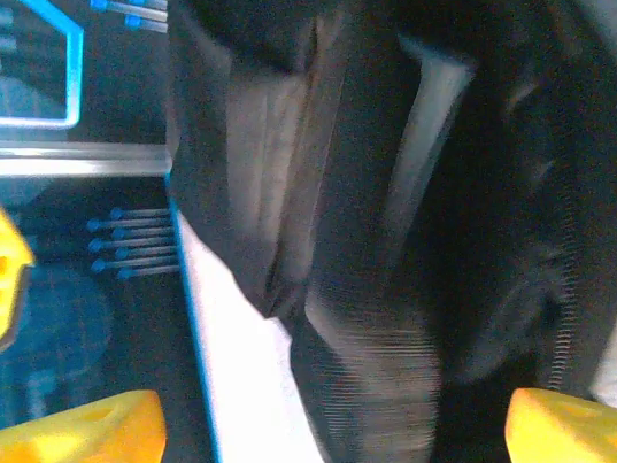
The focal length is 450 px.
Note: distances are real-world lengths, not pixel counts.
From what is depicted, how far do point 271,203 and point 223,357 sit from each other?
39.3cm

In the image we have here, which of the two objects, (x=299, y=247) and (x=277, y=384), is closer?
(x=299, y=247)

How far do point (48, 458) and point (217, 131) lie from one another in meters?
0.275

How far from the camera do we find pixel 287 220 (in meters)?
0.321

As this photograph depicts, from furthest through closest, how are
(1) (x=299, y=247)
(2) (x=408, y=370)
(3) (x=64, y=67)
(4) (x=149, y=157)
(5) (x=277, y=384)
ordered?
(4) (x=149, y=157) → (3) (x=64, y=67) → (5) (x=277, y=384) → (1) (x=299, y=247) → (2) (x=408, y=370)

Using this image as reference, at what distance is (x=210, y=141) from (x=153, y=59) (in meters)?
0.373

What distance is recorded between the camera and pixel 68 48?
58.9 cm

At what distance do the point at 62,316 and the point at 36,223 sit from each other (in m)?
0.161

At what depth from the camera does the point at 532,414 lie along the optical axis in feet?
0.262

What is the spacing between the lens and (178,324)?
0.798 metres

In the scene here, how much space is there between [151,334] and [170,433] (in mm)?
165

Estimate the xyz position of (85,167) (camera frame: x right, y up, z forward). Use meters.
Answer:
(-0.386, 0.111, 0.796)

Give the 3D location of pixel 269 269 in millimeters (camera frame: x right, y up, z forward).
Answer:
(-31, -30, 357)

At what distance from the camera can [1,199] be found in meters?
0.744

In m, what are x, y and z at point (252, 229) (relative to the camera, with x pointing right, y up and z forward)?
(-0.042, 0.001, 0.340)

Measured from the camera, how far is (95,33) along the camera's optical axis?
1.887 ft

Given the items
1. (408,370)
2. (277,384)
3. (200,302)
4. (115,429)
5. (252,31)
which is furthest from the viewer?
(200,302)

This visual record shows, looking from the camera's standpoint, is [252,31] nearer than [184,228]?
Yes

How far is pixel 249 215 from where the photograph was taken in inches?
13.13

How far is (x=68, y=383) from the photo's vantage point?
0.697 meters

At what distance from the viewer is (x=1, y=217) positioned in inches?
5.59

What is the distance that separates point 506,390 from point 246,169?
0.210 metres

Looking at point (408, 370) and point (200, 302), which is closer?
point (408, 370)
